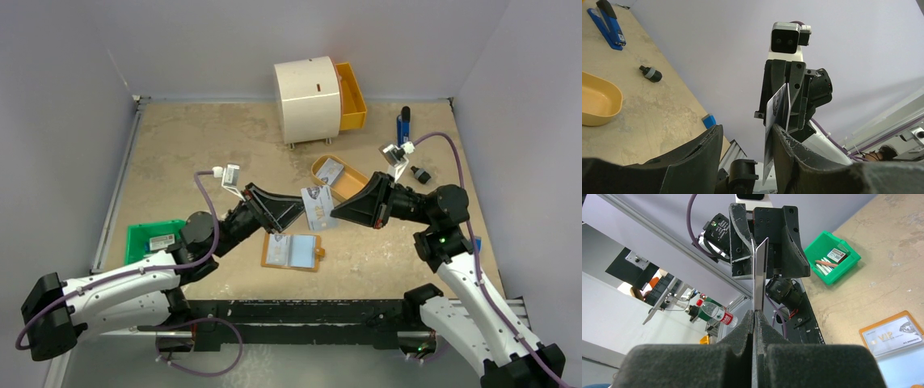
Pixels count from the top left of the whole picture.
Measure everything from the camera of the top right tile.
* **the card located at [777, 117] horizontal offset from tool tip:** right 27 mm
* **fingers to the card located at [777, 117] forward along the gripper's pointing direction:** 11 mm
